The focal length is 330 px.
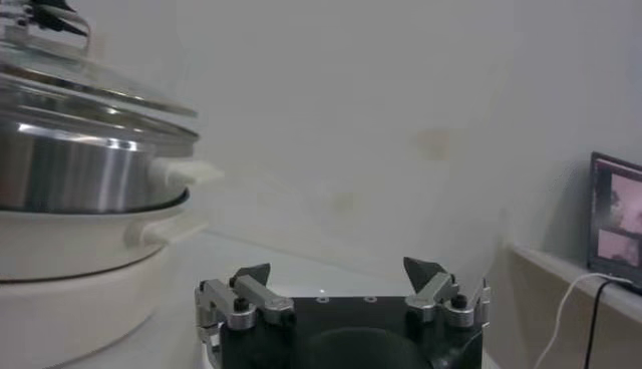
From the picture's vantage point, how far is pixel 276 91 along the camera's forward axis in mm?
671

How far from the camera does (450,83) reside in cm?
69.4

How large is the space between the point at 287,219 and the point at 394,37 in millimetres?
432

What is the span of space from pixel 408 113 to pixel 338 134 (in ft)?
0.51

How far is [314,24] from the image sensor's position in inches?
25.94

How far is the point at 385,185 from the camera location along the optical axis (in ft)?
2.33

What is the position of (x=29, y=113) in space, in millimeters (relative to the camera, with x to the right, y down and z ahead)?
(-202, -51, 226)

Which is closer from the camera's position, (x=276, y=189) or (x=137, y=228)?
(x=137, y=228)

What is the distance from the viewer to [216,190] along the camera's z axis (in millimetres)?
681

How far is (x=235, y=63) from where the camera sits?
66.4 centimetres

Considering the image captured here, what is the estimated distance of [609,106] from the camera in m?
0.74

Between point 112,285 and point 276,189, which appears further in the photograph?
point 276,189

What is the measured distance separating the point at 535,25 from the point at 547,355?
0.65 meters

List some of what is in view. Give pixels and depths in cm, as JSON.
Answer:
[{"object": "steamer", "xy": [69, 165], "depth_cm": 24.4}]

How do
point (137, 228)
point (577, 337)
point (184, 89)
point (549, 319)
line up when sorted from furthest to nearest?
1. point (549, 319)
2. point (184, 89)
3. point (577, 337)
4. point (137, 228)

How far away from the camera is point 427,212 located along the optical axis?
728mm

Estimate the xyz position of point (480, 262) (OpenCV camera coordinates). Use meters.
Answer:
(0.358, 0.169, 0.758)

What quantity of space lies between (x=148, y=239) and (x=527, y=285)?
0.81 m
